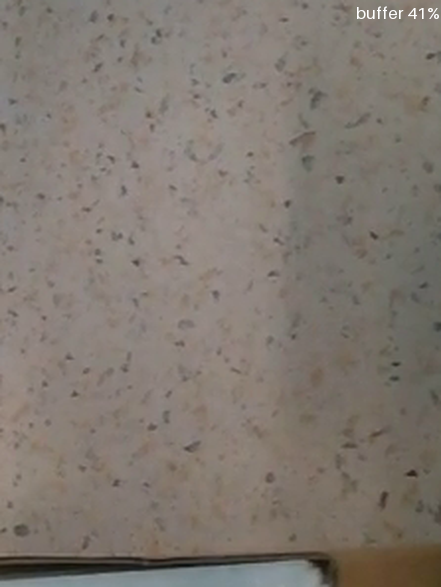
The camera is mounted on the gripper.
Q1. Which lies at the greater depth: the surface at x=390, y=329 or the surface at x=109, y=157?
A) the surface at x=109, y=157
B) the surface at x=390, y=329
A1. A

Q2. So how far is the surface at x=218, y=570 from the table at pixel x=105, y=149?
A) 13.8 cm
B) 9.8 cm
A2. A

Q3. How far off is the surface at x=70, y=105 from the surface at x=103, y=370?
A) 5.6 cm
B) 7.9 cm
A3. B

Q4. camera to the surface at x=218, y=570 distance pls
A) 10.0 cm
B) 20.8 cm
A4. A

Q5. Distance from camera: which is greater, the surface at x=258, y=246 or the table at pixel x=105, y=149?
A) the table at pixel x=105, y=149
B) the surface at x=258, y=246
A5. A

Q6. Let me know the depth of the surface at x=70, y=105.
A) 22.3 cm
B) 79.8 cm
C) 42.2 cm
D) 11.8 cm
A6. A

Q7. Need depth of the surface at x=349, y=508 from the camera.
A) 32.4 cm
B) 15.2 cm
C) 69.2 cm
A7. B

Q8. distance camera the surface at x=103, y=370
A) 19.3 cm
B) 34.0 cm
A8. A

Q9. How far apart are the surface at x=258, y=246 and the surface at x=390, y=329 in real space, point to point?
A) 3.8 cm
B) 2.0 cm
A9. A

